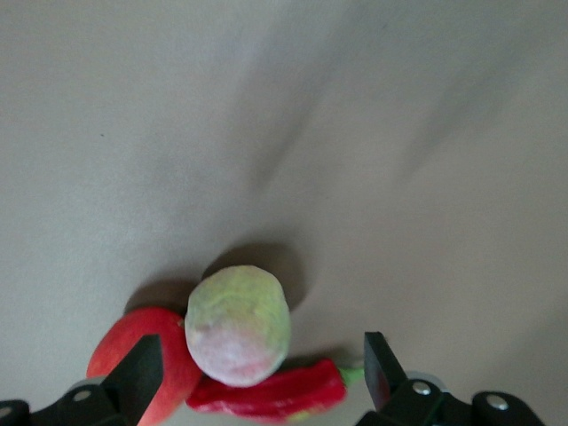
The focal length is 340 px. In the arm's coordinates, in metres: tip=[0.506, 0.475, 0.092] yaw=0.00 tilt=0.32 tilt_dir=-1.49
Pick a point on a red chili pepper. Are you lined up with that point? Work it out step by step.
Red chili pepper: pixel (275, 394)
Spot straight below the gripper: (266, 243)
Gap right in the image ≈ 0.004 m
Gap up in the image ≈ -0.136 m
Image right, in the arm's axes = (cos(yaw), sin(yaw)) = (cos(0.00), sin(0.00)) = (1.000, 0.000)
Image up, in the arm's axes = (-sin(yaw), cos(yaw)) = (0.000, 1.000)
Move = gap right * image right + gap up * image up = 0.004 * (1.000, 0.000) + (-0.136) * (0.000, 1.000) = (0.004, -0.136) m
Goal = tip + move = (0.506, 0.475) + (0.004, -0.136) = (0.510, 0.339) m
Distance to move = sqrt(0.004^2 + (-0.136)^2) = 0.136 m
Lined up (within 0.02 m)? 0.136 >= 0.02, so no
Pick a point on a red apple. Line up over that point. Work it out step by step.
Red apple: pixel (133, 327)
Spot straight below the gripper: (266, 243)
Gap right in the image ≈ -0.090 m
Gap up in the image ≈ -0.042 m
Image right, in the arm's axes = (cos(yaw), sin(yaw)) = (cos(0.00), sin(0.00)) = (1.000, 0.000)
Image up, in the arm's axes = (-sin(yaw), cos(yaw)) = (0.000, 1.000)
Move = gap right * image right + gap up * image up = -0.090 * (1.000, 0.000) + (-0.042) * (0.000, 1.000) = (-0.090, -0.042) m
Goal = tip + move = (0.506, 0.475) + (-0.090, -0.042) = (0.416, 0.433) m
Distance to move = sqrt((-0.090)^2 + (-0.042)^2) = 0.099 m
Lined up to begin with (within 0.02 m)? 0.099 >= 0.02, so no
